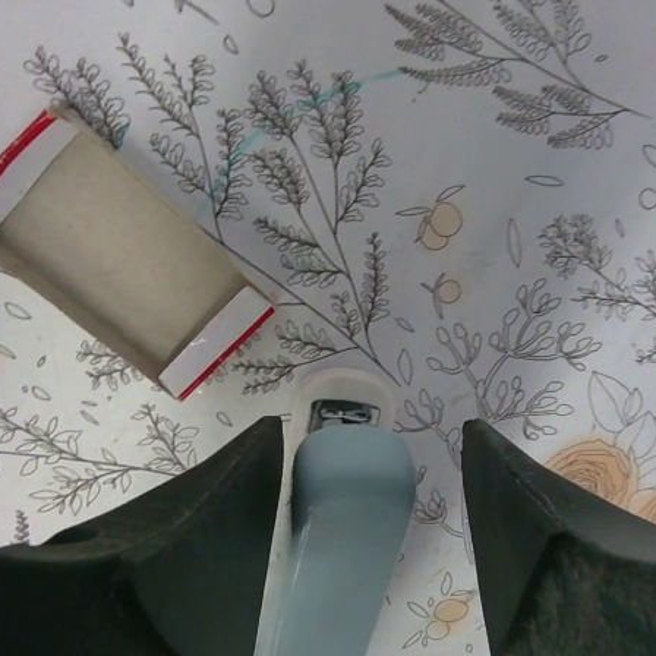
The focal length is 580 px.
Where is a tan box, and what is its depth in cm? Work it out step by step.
Pixel: (57, 211)
Endpoints: (66, 312), (164, 202)
Size in the image = sqrt((164 - 66)^2 + (312 - 202)^2) = 147 px
True size: about 3.8 cm
Depth = focal length * true size / size in the image = 580 * 3.8 / 147 = 15.0 cm
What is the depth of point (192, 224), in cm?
14.5
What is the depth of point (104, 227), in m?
0.142
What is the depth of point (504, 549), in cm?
9.5
